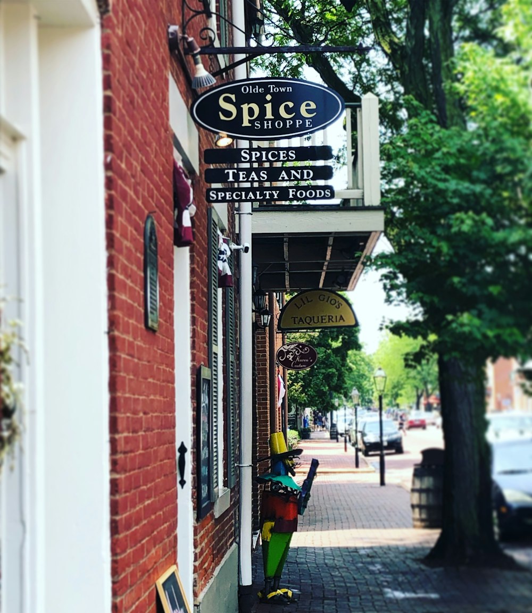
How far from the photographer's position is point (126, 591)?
12.9ft

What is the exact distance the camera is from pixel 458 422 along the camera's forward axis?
2.87 meters

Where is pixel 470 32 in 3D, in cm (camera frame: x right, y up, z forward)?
(59, 79, 292)

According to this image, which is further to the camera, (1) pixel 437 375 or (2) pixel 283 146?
(2) pixel 283 146

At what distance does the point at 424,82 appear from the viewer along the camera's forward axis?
11.1 ft

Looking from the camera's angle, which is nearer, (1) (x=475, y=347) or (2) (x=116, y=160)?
(1) (x=475, y=347)

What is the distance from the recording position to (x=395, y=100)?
3699 millimetres

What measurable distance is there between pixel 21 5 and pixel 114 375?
1.36m

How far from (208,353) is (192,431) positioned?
0.86 metres

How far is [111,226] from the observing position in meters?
3.79

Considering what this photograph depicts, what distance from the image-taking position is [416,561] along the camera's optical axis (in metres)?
3.32

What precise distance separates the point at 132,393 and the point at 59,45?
139 cm

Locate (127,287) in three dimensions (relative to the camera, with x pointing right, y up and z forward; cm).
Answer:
(-55, 8, 403)

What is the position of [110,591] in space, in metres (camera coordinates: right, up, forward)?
(-0.57, -1.05, 3.71)

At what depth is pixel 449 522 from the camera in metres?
3.05

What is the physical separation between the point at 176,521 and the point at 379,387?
2187mm

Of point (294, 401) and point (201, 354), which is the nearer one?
point (294, 401)

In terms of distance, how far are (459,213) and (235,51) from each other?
305cm

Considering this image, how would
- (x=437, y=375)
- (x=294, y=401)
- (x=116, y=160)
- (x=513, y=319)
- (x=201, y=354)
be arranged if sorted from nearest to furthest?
(x=513, y=319) < (x=437, y=375) < (x=116, y=160) < (x=294, y=401) < (x=201, y=354)

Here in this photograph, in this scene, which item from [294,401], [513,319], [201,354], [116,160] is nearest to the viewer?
[513,319]

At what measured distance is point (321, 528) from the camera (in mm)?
4867

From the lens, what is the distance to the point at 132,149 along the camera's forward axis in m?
4.24

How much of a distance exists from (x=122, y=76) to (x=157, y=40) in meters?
1.04
